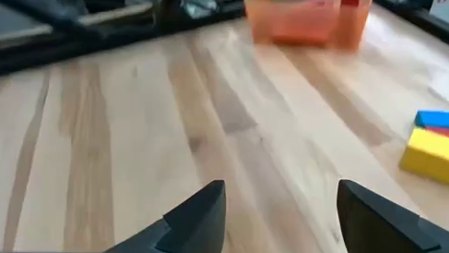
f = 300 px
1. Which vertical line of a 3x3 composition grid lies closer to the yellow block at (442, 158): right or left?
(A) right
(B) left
A
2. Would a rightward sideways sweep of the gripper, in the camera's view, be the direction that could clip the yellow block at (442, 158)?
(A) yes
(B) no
A
